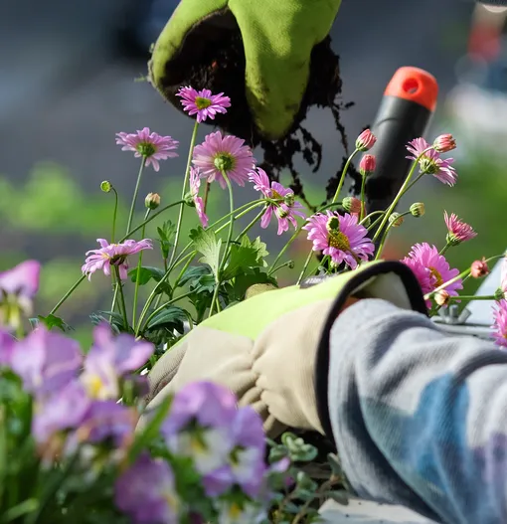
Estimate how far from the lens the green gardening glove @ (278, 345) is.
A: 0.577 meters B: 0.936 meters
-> A: 0.577 meters
